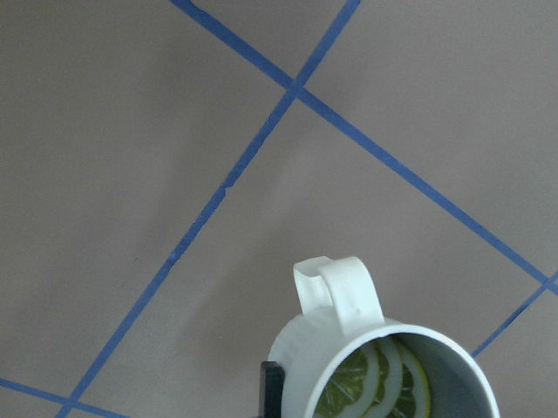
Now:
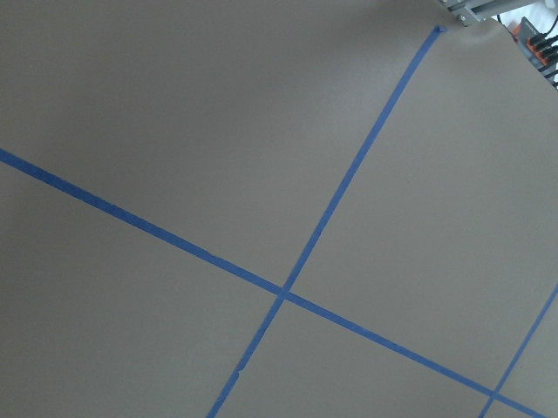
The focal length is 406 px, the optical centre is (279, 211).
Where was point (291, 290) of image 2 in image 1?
[306, 87]
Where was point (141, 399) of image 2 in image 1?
[97, 200]
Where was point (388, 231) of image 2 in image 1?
[462, 19]
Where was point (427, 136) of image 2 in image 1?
out of view
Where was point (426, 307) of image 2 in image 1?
[492, 150]
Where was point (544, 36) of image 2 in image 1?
out of view
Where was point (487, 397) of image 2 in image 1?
[541, 283]
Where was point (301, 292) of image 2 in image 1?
[320, 91]
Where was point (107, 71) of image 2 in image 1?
out of view
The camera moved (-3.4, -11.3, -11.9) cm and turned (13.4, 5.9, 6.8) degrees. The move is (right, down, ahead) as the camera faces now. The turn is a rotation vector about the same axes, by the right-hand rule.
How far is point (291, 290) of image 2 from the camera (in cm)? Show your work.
In image 1: (306, 87)
Lens distortion: small
Without the rotation = (306, 87) rotated by (-13.4, -5.9, -6.8) degrees = (255, 186)
Disparity in y = 186 - 290 = -104 px
Pixels from centre = 186 - 211 = -25 px
Depth = (focal length * move down - pixels from centre * move ahead) / disparity = (406 * (-11.3) - (-25) * (-11.9)) / (-104) = (-4587.8 - 297.5) / (-104) = -4885.3 / (-104) = 47.0 cm
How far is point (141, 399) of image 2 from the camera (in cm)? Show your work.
In image 1: (97, 200)
Lens distortion: small
Without the rotation = (97, 200) rotated by (-13.4, -5.9, -6.8) degrees = (44, 325)
Disparity in x = 44 - 141 = -97 px
Pixels from centre = 44 - 279 = -235 px
Depth = (focal length * move right - pixels from centre * move ahead) / disparity = (406 * (-3.4) - (-235) * (-11.9)) / (-97) = (-1380.4 - 2796.5) / (-97) = -4176.9 / (-97) = 43.1 cm
